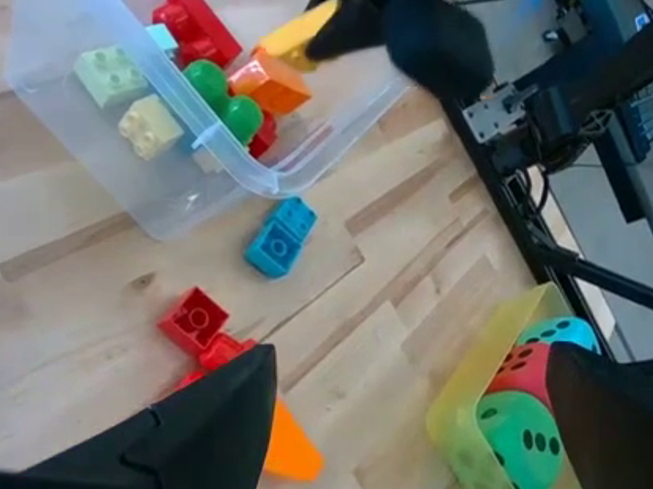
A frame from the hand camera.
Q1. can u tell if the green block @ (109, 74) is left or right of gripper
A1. left

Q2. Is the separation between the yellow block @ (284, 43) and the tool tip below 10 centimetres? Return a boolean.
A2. false

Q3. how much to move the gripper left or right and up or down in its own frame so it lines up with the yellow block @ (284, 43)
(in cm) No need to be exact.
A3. left: 7, up: 9

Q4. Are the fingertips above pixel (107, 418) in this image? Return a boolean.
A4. true

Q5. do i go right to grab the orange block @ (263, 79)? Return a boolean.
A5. false

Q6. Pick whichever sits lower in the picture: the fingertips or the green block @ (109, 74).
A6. the fingertips

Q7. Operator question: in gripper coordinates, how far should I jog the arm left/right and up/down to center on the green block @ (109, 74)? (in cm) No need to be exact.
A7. left: 14, up: 6

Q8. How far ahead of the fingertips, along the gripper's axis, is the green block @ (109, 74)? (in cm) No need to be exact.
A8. 18

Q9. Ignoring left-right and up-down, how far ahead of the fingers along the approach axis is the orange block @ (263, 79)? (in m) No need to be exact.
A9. 0.30

